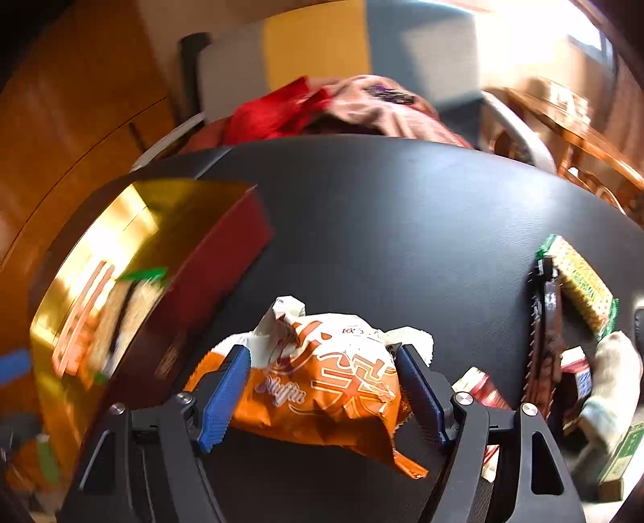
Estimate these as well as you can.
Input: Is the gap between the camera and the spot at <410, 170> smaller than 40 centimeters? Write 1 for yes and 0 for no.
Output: 1
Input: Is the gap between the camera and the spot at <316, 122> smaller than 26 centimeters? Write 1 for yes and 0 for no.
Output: 0
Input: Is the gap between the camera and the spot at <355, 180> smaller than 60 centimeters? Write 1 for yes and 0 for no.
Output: 1
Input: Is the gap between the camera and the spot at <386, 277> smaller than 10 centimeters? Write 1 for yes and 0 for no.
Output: 0
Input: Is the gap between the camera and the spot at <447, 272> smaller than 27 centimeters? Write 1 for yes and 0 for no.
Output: 1
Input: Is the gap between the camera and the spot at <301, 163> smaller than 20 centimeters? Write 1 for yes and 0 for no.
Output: 0
